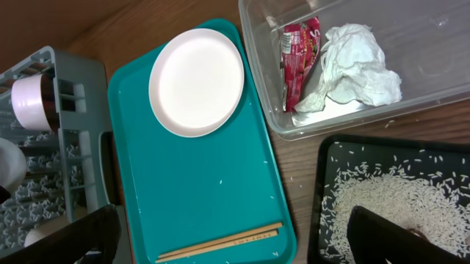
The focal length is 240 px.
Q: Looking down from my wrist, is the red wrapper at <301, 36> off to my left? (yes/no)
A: No
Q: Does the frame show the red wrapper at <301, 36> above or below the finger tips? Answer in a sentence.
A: In the frame, the red wrapper at <301, 36> is above the finger tips.
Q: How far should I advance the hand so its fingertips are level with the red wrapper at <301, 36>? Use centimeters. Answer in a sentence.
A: Only counting the approach direction, the red wrapper at <301, 36> is forward of the fingertip plane by 29.3 cm.
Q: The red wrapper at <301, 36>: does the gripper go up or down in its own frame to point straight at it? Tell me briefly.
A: Shift up.
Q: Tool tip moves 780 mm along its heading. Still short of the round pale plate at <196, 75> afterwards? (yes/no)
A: No
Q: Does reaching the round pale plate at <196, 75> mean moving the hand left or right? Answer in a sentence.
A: In the photo, the round pale plate at <196, 75> is found to the left of the gripper.
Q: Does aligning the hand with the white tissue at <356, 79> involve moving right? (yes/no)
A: Yes
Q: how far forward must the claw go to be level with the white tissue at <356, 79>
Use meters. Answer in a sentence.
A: The along-axis distance from the fingertips to the white tissue at <356, 79> works out to 0.227 m.
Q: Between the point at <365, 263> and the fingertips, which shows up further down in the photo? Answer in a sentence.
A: In the photo, the point at <365, 263> appears further down.
